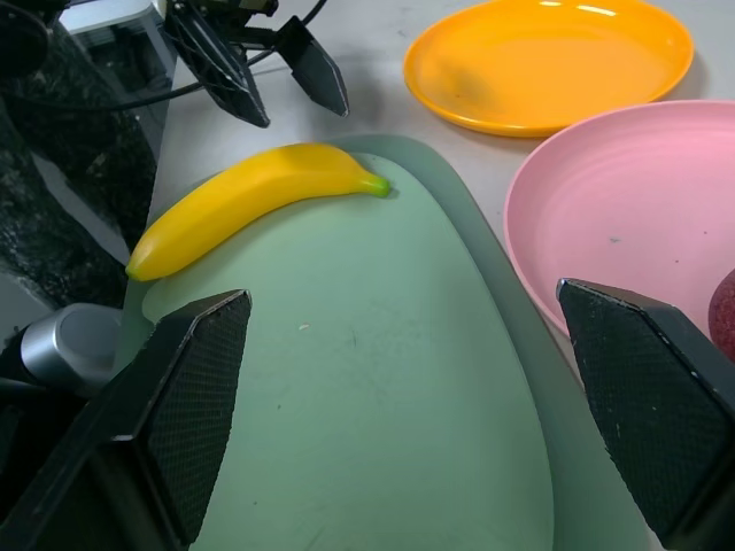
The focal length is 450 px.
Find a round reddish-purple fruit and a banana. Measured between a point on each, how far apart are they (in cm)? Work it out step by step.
Round reddish-purple fruit: pixel (724, 299), depth ≈ 17.3 cm
Banana: pixel (279, 177), depth ≈ 27.1 cm
Offset across the image ≈ 20.2 cm
Depth offset = 27.1 - 17.3 = 9.8 cm
Total distance = √(offset across the image² + depth offset²) = √(20.2² + 9.8²) = 22.5 cm
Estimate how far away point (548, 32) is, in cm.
37.2
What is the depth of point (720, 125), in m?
0.252
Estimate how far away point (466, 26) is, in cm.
38.8
